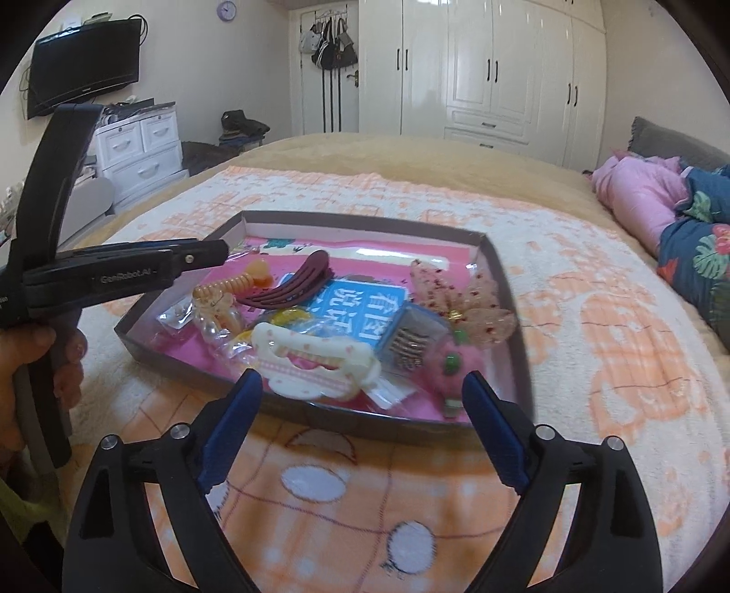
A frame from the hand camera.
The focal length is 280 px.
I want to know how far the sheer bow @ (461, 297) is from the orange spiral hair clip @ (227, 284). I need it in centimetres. 20 centimetres
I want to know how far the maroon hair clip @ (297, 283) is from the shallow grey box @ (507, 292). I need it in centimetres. 18 centimetres
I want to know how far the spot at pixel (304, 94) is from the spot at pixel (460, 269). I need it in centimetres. 337 centimetres
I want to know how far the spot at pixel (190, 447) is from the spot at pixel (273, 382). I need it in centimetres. 8 centimetres
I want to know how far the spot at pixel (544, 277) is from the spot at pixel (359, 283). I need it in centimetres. 21 centimetres
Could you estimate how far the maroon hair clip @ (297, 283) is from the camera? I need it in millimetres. 242 millimetres
